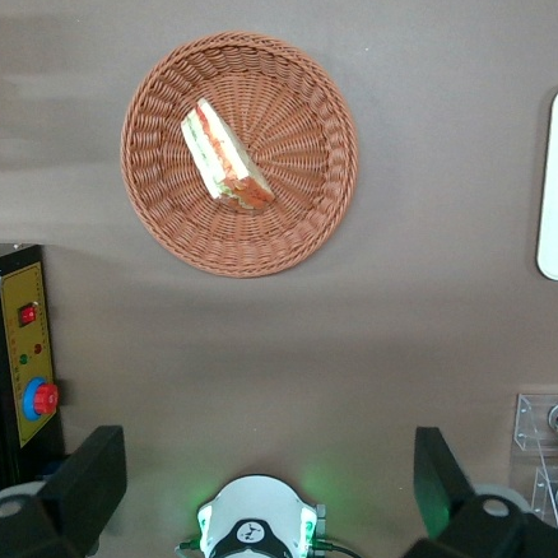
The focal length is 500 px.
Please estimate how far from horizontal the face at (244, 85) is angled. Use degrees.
around 3°
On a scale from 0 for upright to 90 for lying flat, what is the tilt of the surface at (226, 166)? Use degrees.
around 51°
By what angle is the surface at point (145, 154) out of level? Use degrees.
around 57°
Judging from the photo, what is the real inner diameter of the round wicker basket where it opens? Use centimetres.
around 27.5 cm
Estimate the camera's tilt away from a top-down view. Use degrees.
around 15°
